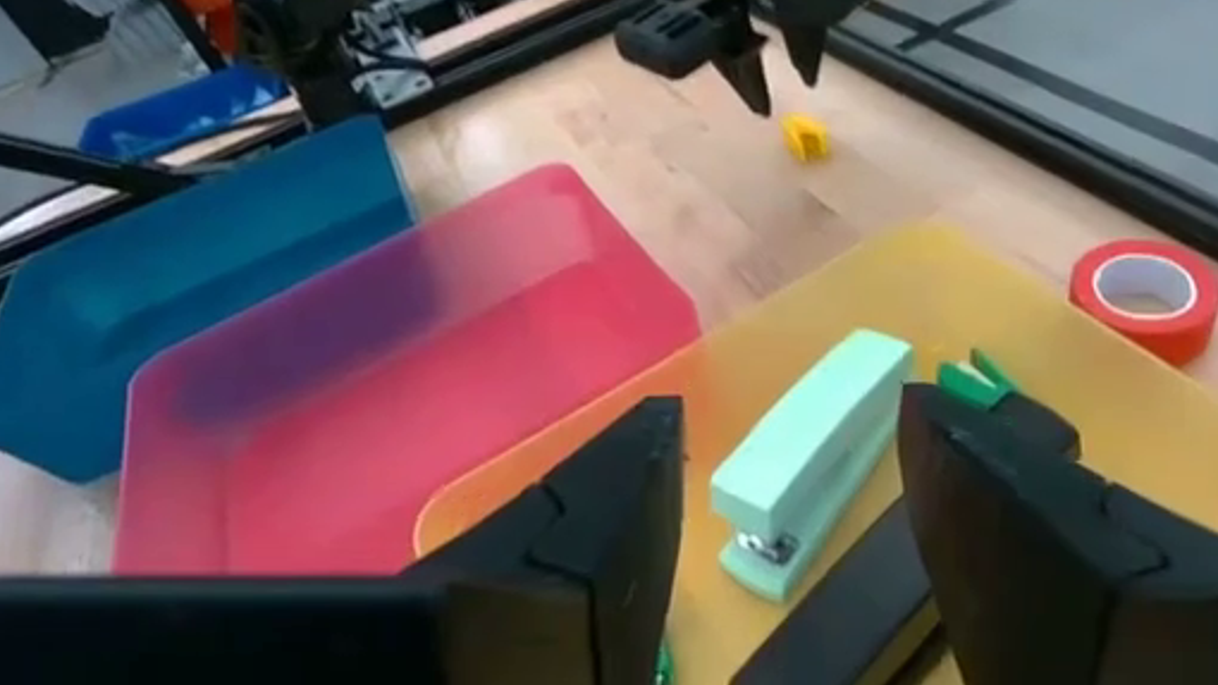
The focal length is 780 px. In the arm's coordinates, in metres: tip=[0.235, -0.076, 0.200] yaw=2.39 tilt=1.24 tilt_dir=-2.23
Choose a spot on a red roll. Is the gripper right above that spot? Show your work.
Red roll: pixel (1145, 282)
Going straight down, the gripper lands: below the image
Gap right in the image ≈ 0.147 m
Gap up in the image ≈ 0.202 m
Image right, in the arm's axes = (cos(yaw), sin(yaw)) = (cos(2.39), sin(2.39)) = (-0.731, 0.683)
Image up, in the arm's axes = (-sin(yaw), cos(yaw)) = (-0.683, -0.731)
Move = gap right × image right + gap up × image up = 0.147 × (-0.731, 0.683) + 0.202 × (-0.683, -0.731) = (-0.245, -0.047) m
New position = tip + move = (0.235, -0.076) + (-0.245, -0.047) = (-0.010, -0.123) m
Length of the move = √((-0.245)² + (-0.047)²) = 0.249 m
Lined up (within 0.02 m)? 0.249 ≥ 0.02, so no
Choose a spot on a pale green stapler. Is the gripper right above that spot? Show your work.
Pale green stapler: pixel (789, 480)
Going straight down, the gripper lands: below the image
Gap right in the image ≈ -0.020 m
Gap up in the image ≈ 0.092 m
Image right, in the arm's axes = (cos(yaw), sin(yaw)) = (cos(2.39), sin(2.39)) = (-0.731, 0.683)
Image up, in the arm's axes = (-sin(yaw), cos(yaw)) = (-0.683, -0.731)
Move = gap right × image right + gap up × image up = -0.020 × (-0.731, 0.683) + 0.092 × (-0.683, -0.731) = (-0.048, -0.081) m
New position = tip + move = (0.235, -0.076) + (-0.048, -0.081) = (0.187, -0.157) m
Length of the move = √((-0.048)² + (-0.081)²) = 0.094 m
Lined up (within 0.02 m)? 0.094 ≥ 0.02, so no
